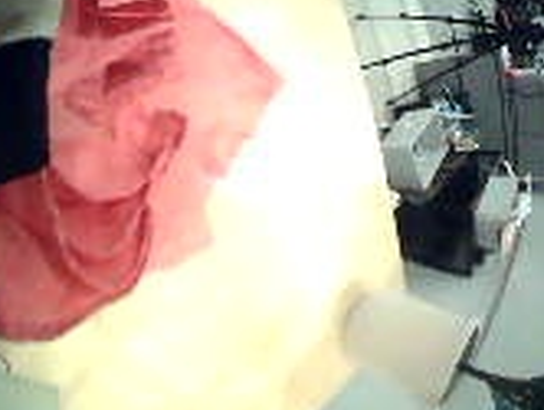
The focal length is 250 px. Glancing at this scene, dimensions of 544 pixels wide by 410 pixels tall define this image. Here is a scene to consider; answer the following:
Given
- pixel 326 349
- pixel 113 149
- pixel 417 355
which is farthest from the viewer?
pixel 326 349

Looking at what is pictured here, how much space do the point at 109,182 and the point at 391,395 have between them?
1044 mm

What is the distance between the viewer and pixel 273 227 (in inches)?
12.70

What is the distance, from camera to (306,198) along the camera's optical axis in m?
0.343

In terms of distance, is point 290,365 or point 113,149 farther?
point 290,365

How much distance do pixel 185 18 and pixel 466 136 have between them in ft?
6.095

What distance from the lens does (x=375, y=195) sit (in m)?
0.424

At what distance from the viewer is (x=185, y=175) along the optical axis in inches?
9.99

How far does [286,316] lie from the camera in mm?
349

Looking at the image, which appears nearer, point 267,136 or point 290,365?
point 267,136

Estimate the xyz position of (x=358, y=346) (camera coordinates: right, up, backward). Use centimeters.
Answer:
(14.7, -25.4, -38.1)

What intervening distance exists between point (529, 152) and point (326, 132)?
6.268ft

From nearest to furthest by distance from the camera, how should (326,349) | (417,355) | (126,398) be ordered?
(126,398) < (417,355) < (326,349)

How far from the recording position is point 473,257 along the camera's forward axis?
36.34 inches

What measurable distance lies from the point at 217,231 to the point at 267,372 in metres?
0.241

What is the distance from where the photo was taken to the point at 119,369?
0.764 feet

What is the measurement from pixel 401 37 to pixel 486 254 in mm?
1737

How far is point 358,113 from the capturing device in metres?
0.378

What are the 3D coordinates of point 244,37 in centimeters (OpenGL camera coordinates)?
(-4.0, 19.9, -26.5)

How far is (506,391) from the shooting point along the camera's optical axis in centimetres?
18.9

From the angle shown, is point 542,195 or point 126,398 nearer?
point 126,398

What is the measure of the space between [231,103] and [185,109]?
5.8cm

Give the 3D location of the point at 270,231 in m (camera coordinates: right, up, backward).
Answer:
(-0.003, -0.034, -0.320)
